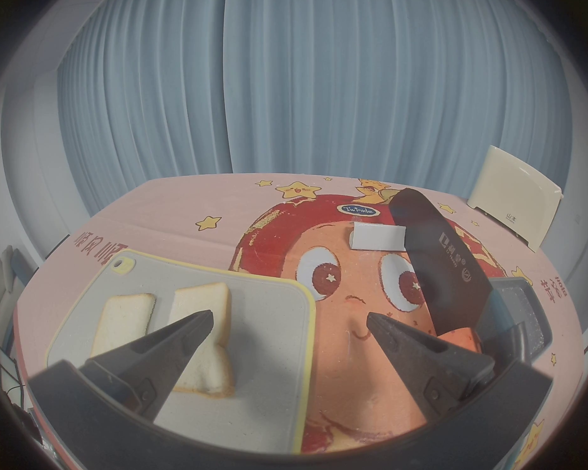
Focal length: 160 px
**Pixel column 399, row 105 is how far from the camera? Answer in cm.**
56.1

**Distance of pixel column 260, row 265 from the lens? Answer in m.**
0.154

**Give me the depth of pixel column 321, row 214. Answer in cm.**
23.0

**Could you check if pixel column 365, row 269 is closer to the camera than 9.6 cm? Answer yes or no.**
No

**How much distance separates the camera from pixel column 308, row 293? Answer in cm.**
12.9

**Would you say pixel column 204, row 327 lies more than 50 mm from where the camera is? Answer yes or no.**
Yes

